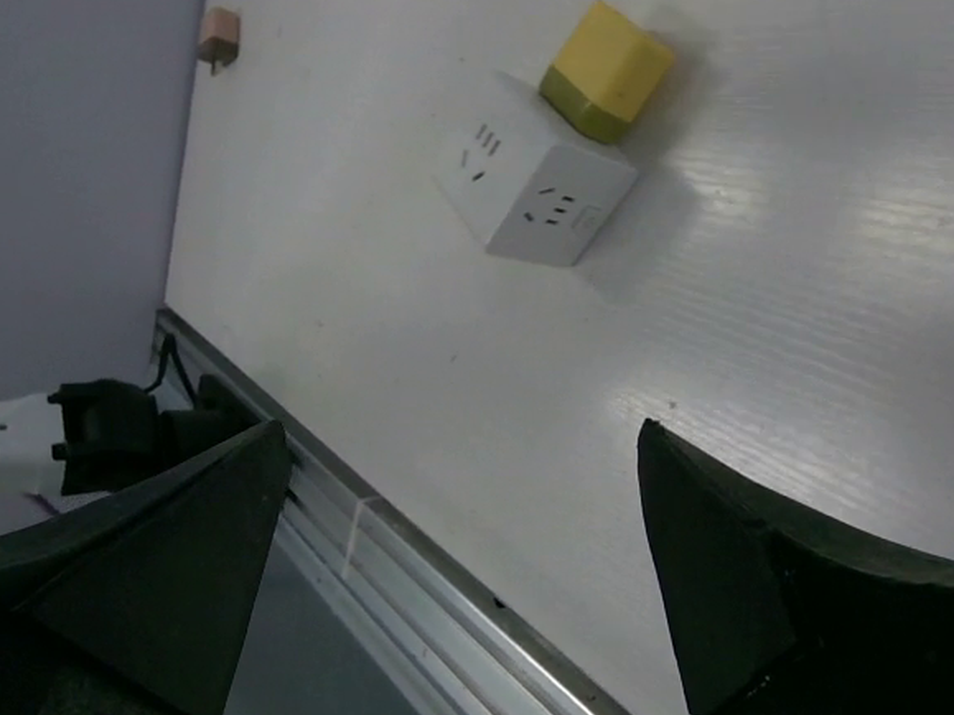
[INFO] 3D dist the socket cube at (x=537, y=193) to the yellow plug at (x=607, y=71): 2.2 in.
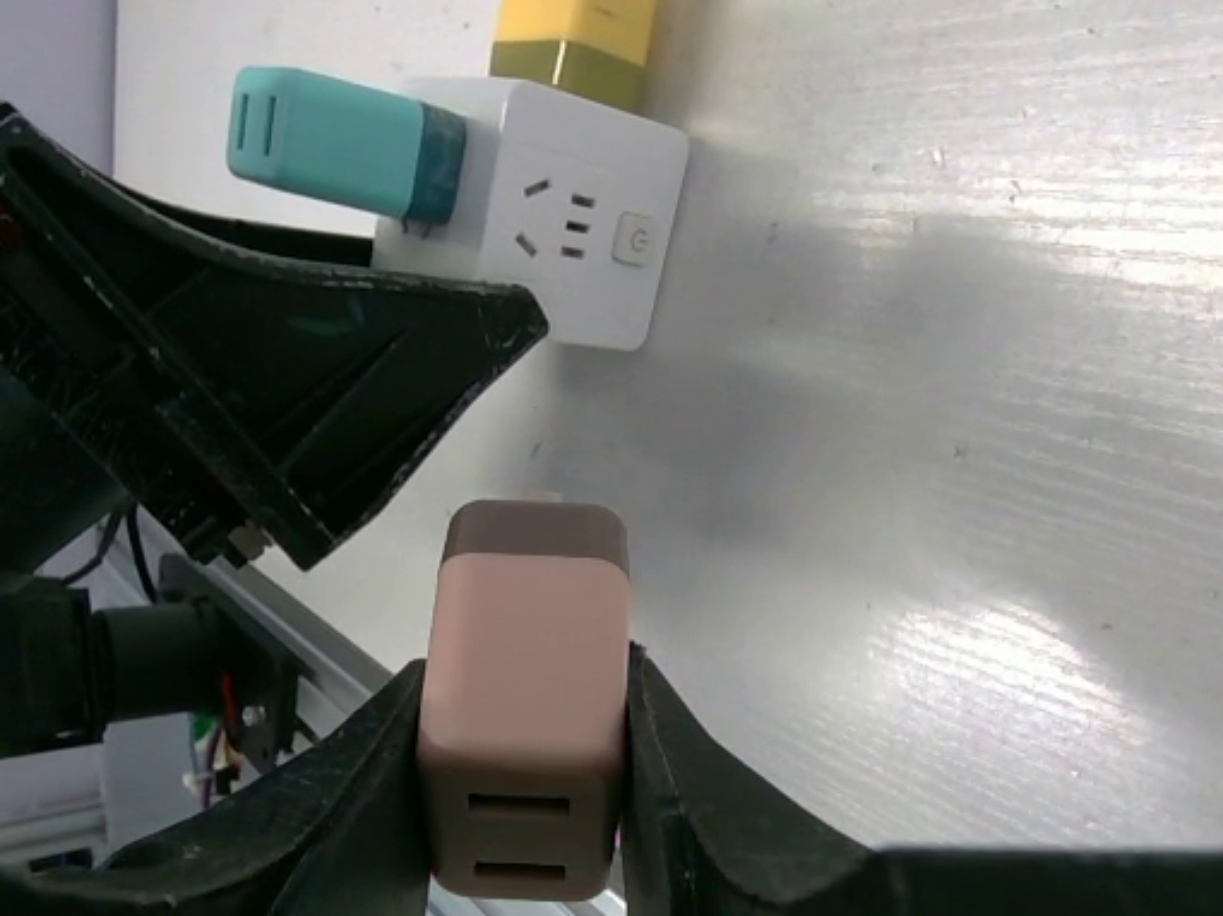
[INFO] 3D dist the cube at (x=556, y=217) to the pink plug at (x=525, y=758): 6.3 in.
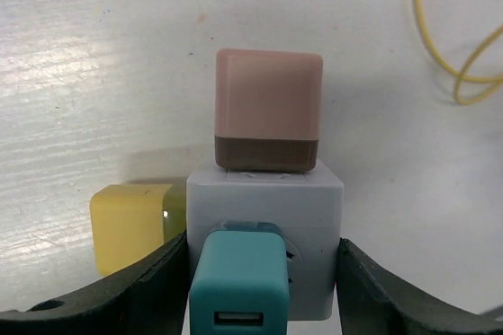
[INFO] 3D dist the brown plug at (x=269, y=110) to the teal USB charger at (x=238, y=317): 3.0 in.
